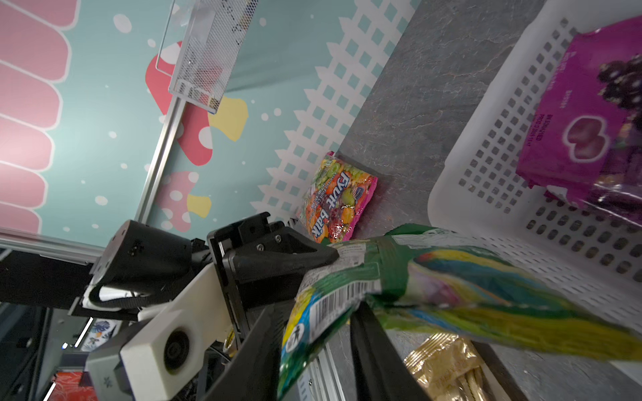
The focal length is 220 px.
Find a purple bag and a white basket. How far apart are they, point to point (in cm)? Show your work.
Purple bag: pixel (580, 157), depth ≈ 18.7 cm
White basket: pixel (576, 249), depth ≈ 21.9 cm
Offset across the image ≈ 8.5 cm
Depth offset = 21.9 - 18.7 = 3.2 cm
Total distance = sqrt(offset across the image^2 + depth offset^2) = sqrt(8.5^2 + 3.2^2) = 9.1 cm
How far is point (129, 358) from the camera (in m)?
0.113
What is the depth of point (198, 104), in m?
0.432
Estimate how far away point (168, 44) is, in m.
0.498
